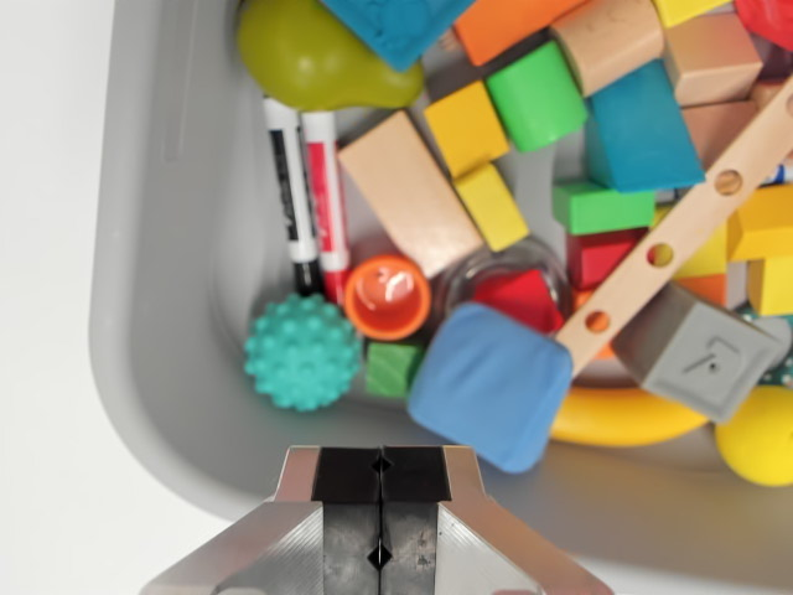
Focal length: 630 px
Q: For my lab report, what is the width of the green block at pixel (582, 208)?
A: It's about 0.9 in across.
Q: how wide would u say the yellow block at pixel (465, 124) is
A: 1.4 in
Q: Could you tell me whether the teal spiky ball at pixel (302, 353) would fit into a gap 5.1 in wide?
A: Yep
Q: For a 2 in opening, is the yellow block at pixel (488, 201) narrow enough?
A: Yep
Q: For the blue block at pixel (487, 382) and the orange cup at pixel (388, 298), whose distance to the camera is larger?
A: That would be the orange cup.
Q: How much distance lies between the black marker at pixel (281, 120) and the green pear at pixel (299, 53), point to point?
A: approx 2.3 in
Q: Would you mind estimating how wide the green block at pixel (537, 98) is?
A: Looks like 1.6 in.
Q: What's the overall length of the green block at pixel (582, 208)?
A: I'd put the green block at pixel (582, 208) at 2.2 in.
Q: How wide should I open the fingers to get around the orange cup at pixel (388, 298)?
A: About 2.0 in.
